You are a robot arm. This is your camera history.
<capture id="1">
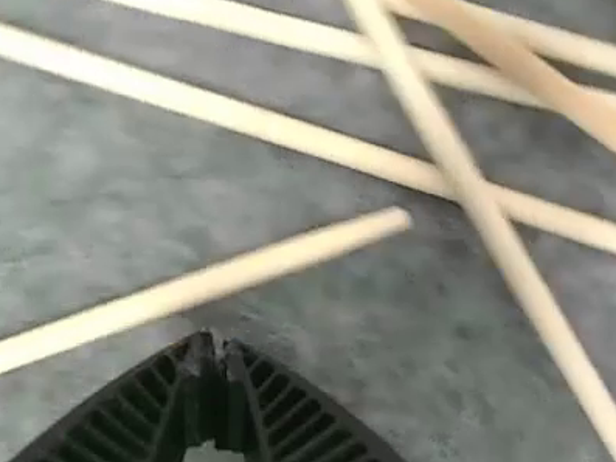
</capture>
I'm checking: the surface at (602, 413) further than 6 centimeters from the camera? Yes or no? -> yes
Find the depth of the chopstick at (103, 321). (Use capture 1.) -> 13.2 centimeters
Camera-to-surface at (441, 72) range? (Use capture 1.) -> 14.9 centimeters
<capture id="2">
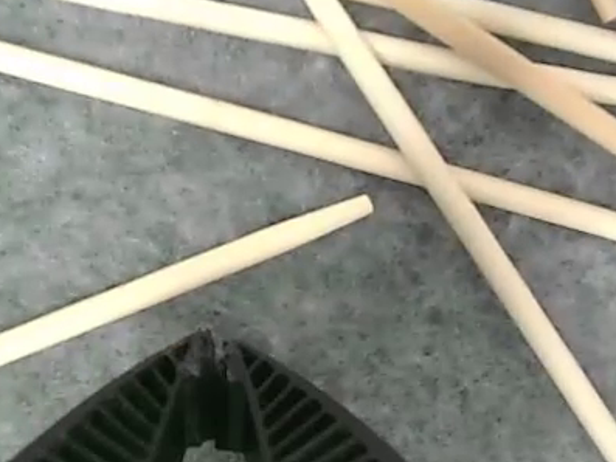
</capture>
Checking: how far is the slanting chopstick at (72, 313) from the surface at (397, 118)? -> 7.4 centimeters
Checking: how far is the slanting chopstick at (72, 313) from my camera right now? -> 13.1 centimeters
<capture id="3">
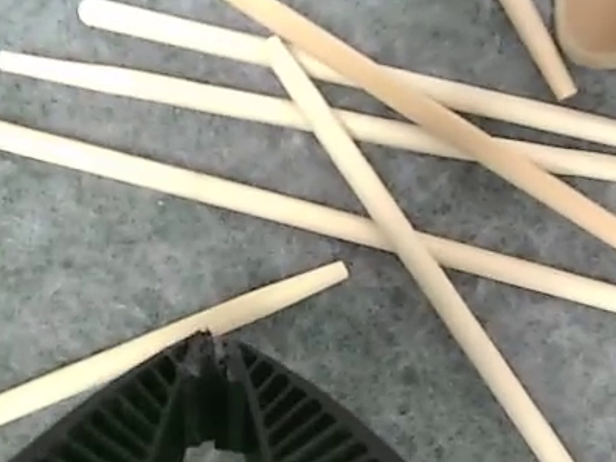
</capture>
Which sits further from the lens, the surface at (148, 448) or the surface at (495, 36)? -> the surface at (495, 36)
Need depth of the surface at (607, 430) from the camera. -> 15.9 centimeters
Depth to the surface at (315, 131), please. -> 15.4 centimeters
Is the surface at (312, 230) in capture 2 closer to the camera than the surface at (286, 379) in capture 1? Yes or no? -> no
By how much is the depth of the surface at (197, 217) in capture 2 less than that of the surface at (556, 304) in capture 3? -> 2.2 centimeters
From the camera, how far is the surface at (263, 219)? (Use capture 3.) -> 15.2 centimeters
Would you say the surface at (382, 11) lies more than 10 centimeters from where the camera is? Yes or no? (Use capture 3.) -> yes
